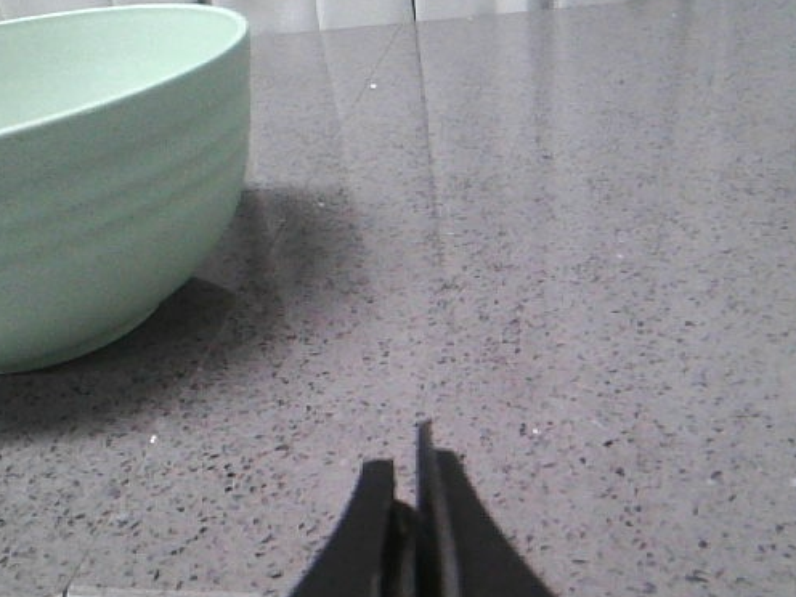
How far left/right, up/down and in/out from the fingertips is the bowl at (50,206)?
Left: 9.6 centimetres / up: 2.0 centimetres / forward: 10.8 centimetres
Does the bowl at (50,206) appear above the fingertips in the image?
Yes
